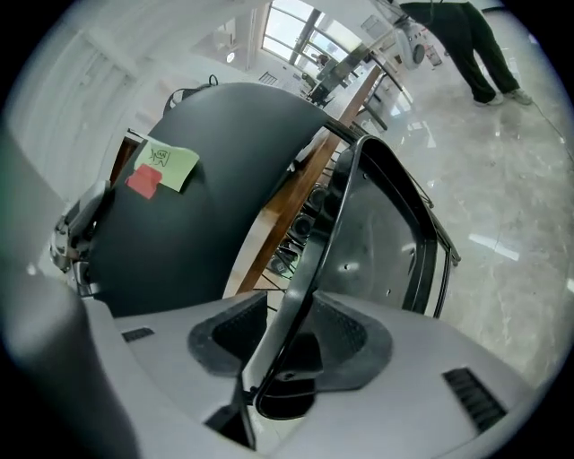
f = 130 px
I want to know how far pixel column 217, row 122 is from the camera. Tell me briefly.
Roughly 17.3 centimeters from the viewpoint.

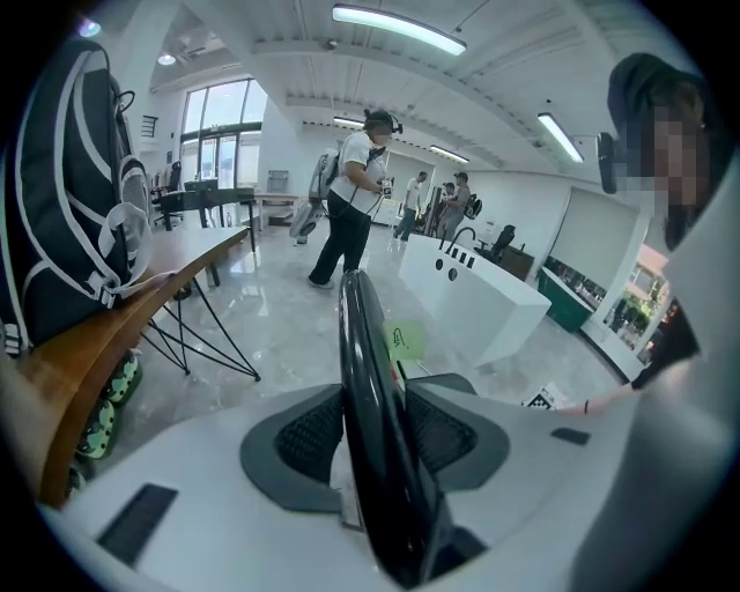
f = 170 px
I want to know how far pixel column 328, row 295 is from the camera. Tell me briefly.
Roughly 159.4 centimeters from the viewpoint.

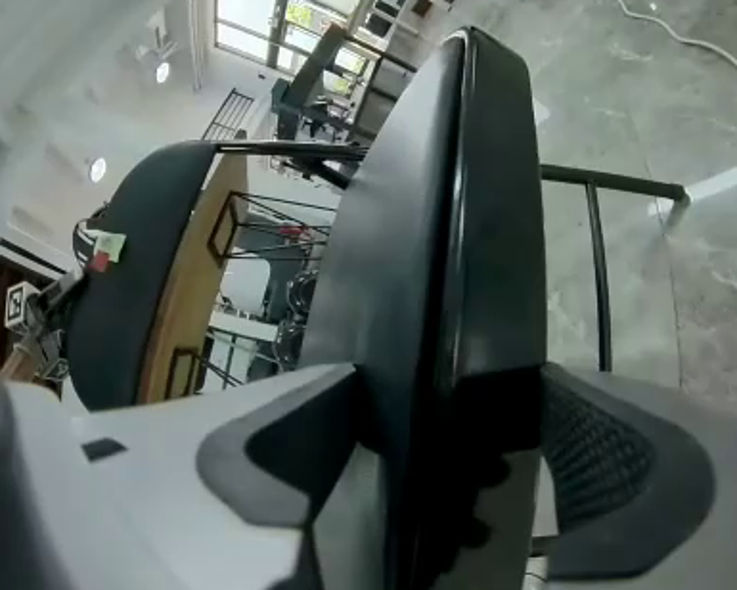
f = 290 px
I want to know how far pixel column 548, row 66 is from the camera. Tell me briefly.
Roughly 53.1 centimeters from the viewpoint.

